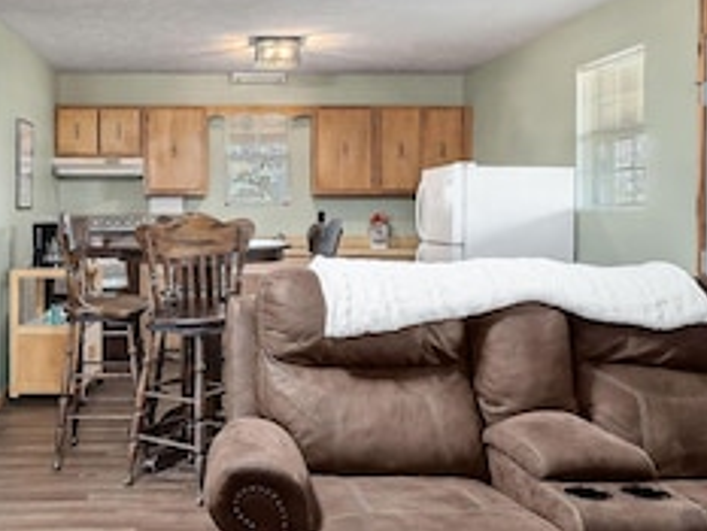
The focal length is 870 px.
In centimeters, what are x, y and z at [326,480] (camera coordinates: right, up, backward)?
(-10, -60, -252)

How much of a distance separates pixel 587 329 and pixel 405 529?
42.1 inches

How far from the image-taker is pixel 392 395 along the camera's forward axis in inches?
106

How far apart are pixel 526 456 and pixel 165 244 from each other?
1.96 m

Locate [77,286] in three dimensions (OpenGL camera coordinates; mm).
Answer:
(-1393, -101, -4203)

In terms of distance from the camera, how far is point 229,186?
729 cm

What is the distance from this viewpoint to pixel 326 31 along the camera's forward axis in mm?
5522

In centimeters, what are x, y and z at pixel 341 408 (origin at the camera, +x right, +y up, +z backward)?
(-6, -41, -262)

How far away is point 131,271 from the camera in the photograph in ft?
20.7

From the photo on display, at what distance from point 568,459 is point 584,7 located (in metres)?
3.40

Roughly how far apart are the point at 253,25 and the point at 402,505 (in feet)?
12.1

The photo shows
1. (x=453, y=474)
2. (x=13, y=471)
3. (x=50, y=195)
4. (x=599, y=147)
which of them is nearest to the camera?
(x=453, y=474)

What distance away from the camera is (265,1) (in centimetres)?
466

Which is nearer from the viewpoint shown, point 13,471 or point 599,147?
point 13,471

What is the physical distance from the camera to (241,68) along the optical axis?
6.80m

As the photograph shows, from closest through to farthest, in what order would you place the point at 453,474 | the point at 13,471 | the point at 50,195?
the point at 453,474
the point at 13,471
the point at 50,195

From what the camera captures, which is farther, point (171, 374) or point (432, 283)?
point (171, 374)

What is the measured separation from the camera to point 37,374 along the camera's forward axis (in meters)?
5.28

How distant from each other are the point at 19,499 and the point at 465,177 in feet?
9.82

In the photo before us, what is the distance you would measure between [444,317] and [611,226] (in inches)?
102

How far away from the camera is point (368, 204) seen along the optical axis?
753 cm

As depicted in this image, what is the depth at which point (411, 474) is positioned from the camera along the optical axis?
2626 mm

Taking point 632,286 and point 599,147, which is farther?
point 599,147
